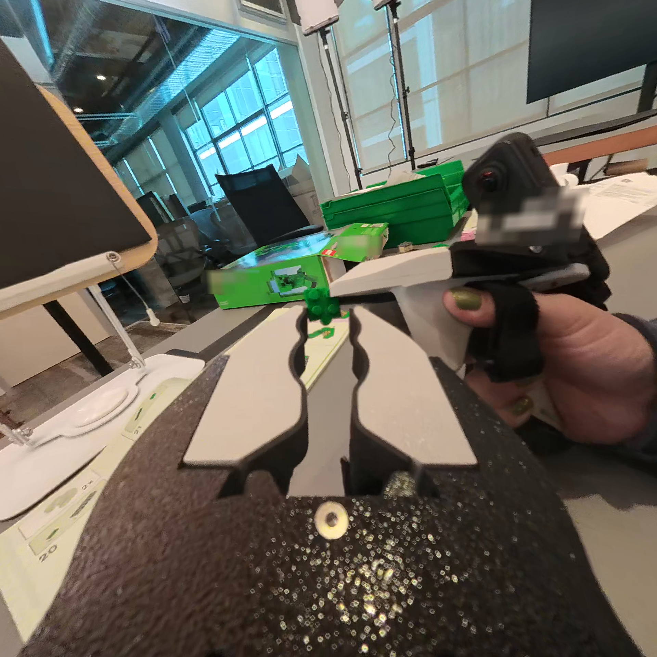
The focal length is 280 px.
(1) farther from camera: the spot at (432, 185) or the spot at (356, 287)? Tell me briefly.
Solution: The spot at (432, 185), I'd say.
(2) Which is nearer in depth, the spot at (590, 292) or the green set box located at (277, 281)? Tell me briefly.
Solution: It looks like the spot at (590, 292) is nearer.
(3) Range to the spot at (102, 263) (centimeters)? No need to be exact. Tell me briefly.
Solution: It's 31 cm away.
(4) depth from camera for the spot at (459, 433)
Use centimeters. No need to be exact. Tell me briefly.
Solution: That's 7 cm.
